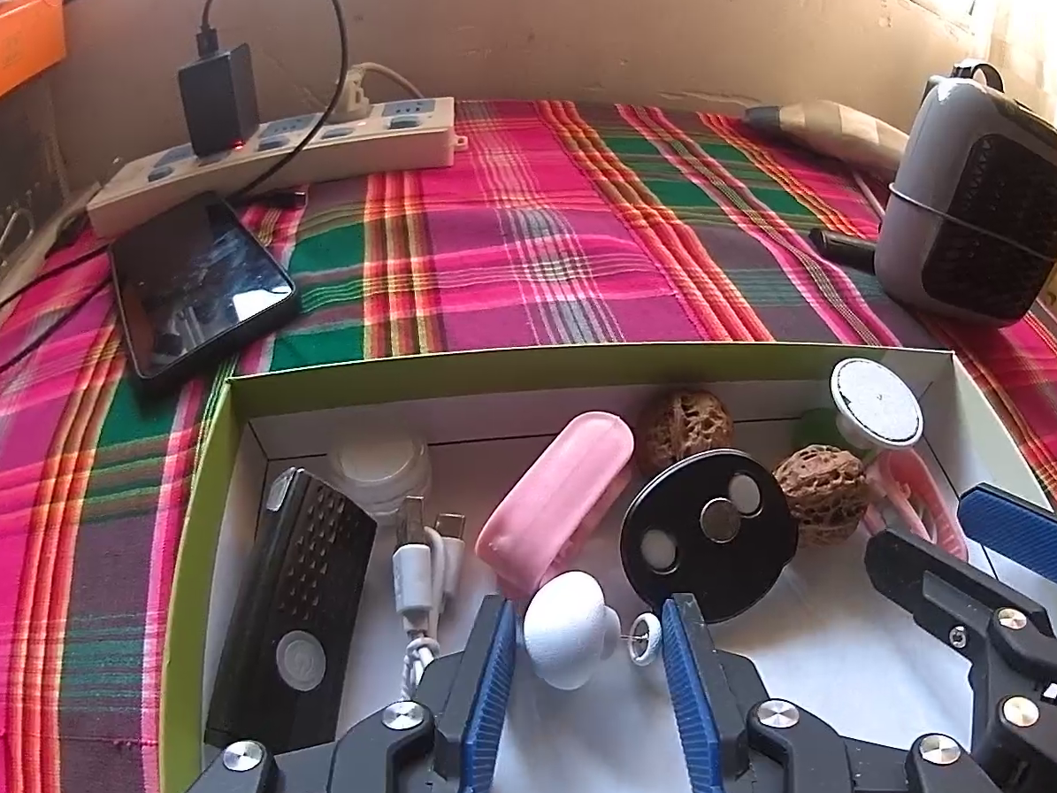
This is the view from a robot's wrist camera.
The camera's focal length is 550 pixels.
If a divider is placed between the round silver lid and the white mushroom-shaped knob, on which side of it in the image does the round silver lid end up, right or left? -> Right
Suppose I mirror this picture across its vertical axis. Would the black remote then appear on the left or right? -> Right
Using a camera frame where z increases straight out from the lens, is the z value of the black remote larger than that of the phone? -> No
If the power strip stays put and the white mushroom-shaped knob is nudged sideways toward it, is the white mushroom-shaped knob nudged left or right? -> Left
If a push sent the grey fan heater sliding away from the phone, which direction would it head from the camera's viewpoint, right or left? -> Right
A rangefinder aimed at the black remote accidentally measured the round silver lid instead. Is the resulting reading for the black remote too high or too low? -> Too high
